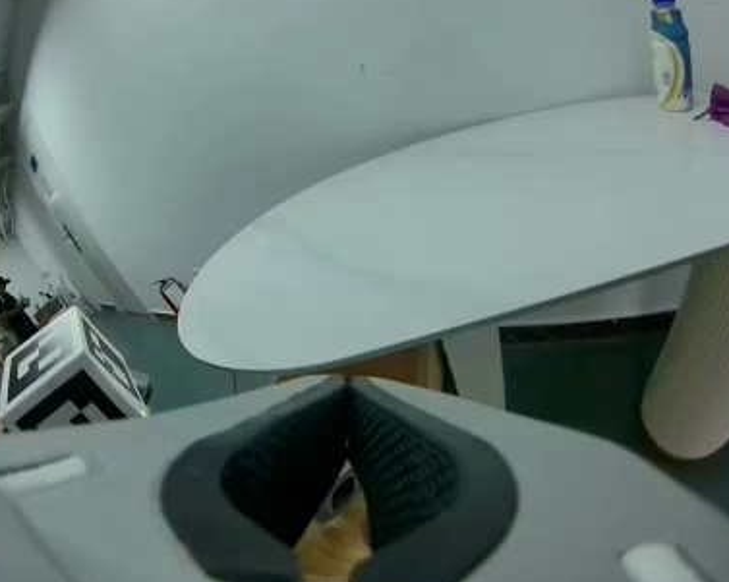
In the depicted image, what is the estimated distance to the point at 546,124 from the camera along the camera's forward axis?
44.3cm

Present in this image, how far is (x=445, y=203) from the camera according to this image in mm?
349

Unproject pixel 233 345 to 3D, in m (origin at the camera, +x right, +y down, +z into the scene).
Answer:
(-0.129, 0.057, 0.279)

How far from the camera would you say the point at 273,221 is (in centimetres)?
56.0

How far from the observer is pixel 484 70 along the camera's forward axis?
0.499 metres

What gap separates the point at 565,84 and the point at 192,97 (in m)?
1.097

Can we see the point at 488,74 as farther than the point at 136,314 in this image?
No

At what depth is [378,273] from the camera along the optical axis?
288 mm

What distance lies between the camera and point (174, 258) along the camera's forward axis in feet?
4.773

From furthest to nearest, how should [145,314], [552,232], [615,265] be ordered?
[145,314], [552,232], [615,265]

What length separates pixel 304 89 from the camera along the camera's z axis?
649 mm

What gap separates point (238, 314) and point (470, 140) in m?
0.523

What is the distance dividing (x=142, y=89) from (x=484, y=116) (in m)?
1.234

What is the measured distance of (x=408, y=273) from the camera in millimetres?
270

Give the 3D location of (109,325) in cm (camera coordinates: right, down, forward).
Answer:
(-292.0, 53.0, 275.8)

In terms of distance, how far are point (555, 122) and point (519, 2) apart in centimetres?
27.4

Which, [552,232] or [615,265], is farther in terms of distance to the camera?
[552,232]

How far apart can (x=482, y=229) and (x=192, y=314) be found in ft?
1.230

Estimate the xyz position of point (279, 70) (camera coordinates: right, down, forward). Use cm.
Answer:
(-23.0, -58.7, 62.6)

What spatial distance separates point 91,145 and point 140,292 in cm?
126.6

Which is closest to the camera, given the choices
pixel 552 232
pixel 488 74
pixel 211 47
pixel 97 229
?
pixel 552 232

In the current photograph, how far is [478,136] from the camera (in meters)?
0.518

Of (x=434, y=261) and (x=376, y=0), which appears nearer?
(x=434, y=261)
